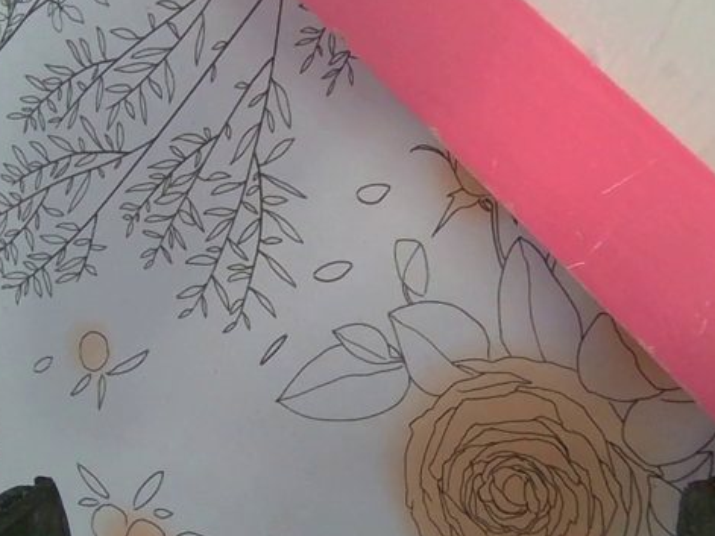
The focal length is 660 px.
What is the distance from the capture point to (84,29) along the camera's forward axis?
0.14m

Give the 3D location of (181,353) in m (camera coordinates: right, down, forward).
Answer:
(-0.035, 0.017, 0.129)

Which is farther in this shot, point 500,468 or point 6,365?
point 6,365

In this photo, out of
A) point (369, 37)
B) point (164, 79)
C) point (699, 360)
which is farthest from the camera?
point (164, 79)

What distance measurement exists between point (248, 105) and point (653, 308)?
0.08 metres

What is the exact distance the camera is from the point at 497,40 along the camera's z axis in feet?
0.31

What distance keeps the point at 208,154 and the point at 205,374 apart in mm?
43

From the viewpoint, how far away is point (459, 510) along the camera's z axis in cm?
11.0

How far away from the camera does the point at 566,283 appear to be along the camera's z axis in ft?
0.34

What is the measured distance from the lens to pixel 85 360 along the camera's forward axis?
0.452 feet

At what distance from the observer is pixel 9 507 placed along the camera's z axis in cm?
8.2

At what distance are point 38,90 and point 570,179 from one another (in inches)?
4.47

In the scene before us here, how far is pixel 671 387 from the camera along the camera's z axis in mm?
99

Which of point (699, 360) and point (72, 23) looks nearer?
point (699, 360)

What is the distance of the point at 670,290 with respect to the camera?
84 mm

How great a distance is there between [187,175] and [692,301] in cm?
9.1

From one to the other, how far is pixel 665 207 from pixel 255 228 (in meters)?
0.07

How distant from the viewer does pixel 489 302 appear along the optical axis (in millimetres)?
108

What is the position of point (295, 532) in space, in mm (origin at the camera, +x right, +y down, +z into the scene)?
(-12, 49, 121)

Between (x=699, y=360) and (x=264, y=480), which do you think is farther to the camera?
(x=264, y=480)

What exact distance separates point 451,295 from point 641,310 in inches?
1.28

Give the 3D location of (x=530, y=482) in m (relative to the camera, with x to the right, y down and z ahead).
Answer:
(0.028, 0.035, 0.106)

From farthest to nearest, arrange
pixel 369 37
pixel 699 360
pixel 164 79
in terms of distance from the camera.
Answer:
pixel 164 79, pixel 369 37, pixel 699 360
